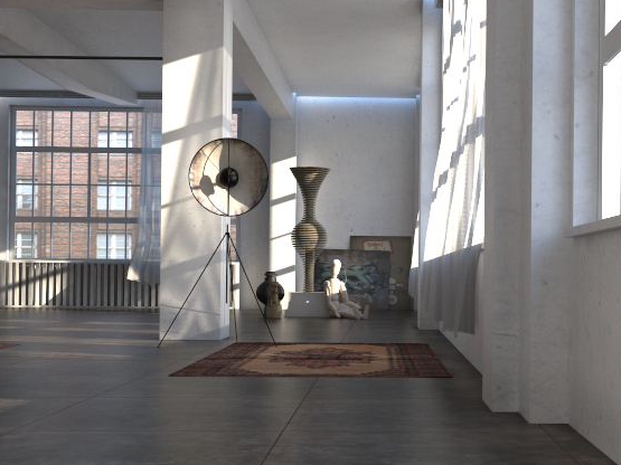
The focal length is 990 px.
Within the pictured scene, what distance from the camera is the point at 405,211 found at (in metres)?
18.6

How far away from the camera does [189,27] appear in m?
9.98

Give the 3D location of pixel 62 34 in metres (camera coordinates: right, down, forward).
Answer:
(-3.43, -2.75, 14.40)

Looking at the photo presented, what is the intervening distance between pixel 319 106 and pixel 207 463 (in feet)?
51.6

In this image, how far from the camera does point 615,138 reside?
3937mm

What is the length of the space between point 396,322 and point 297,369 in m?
6.90

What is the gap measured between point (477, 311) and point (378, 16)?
6800mm

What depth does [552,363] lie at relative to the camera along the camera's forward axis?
4.30 m

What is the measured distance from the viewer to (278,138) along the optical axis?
18488 millimetres

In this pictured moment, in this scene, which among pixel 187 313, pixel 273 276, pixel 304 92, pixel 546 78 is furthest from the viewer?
pixel 304 92

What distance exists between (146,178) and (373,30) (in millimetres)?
6802

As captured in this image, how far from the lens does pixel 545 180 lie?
4331 mm

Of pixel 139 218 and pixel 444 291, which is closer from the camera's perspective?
pixel 444 291

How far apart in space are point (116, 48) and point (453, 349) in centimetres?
859

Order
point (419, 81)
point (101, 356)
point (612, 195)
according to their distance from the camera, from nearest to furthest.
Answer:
point (612, 195) < point (101, 356) < point (419, 81)

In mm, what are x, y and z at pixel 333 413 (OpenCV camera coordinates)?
(112, 852, 4663)

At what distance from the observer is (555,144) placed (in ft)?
14.2

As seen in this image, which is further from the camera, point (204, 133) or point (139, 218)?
point (139, 218)

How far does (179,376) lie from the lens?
6.36m

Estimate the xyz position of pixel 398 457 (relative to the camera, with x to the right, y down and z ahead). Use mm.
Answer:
(315, 806, 3506)

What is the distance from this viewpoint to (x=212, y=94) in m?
9.94

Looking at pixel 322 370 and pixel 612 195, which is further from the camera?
pixel 322 370

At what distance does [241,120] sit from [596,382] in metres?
15.6
